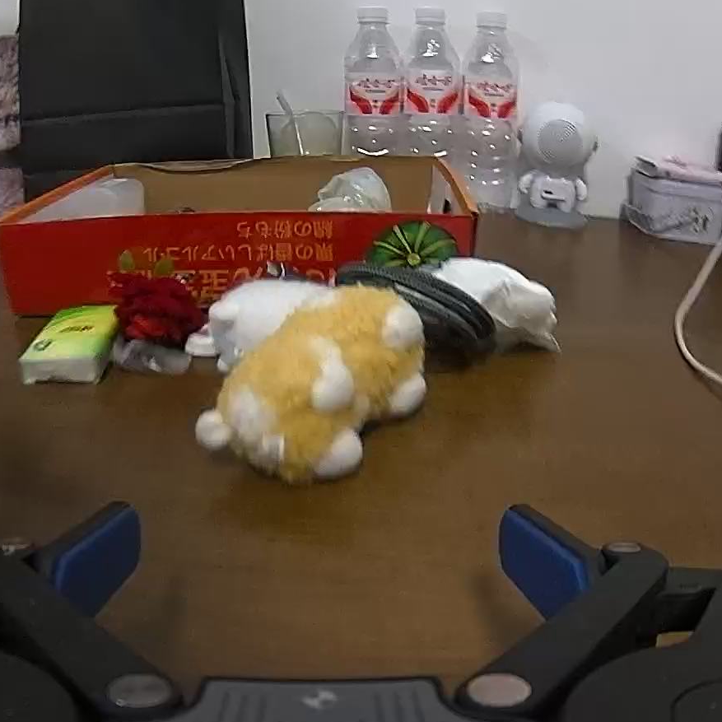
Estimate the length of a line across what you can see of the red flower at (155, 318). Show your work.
Actual size ≈ 3.8 cm
Edges: (153, 343), (160, 276)
Size in pixels = √((160 − 153)² + (343 − 276)²) = 67 px
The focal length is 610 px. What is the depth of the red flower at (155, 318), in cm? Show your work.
Depth = focal length × actual size ÷ size in pixels = 610 × 3.8 ÷ 67 = 34.6 cm
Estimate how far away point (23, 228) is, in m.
0.37
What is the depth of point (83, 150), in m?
0.60
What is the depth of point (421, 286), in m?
0.28
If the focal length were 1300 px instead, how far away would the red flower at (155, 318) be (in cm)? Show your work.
Depth = focal length × actual size ÷ size in pixels = 1300 × 3.8 ÷ 67 = 73.7 cm
